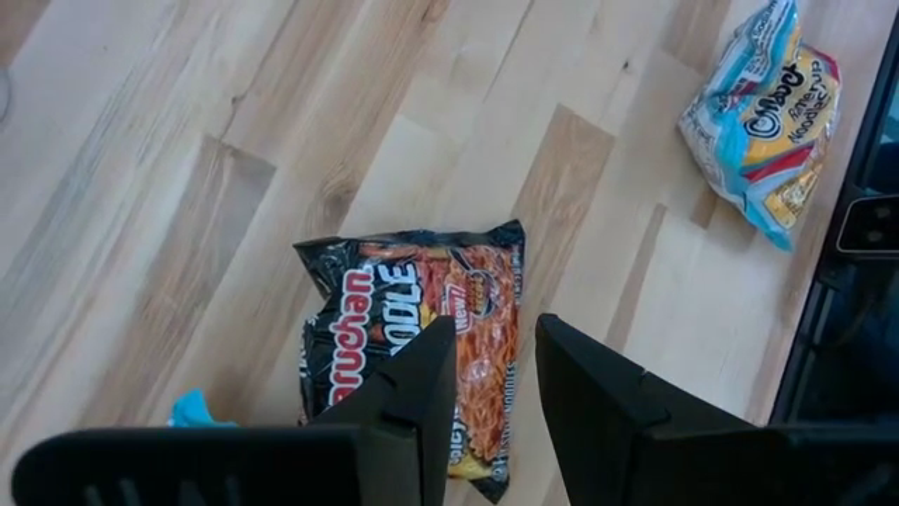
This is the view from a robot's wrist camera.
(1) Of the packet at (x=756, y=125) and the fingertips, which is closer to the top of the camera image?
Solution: The packet at (x=756, y=125)
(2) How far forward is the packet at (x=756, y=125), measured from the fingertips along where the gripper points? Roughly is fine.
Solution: Approx. 7 inches
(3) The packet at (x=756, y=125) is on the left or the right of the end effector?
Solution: Right
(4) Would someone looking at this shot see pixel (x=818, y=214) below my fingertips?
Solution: No
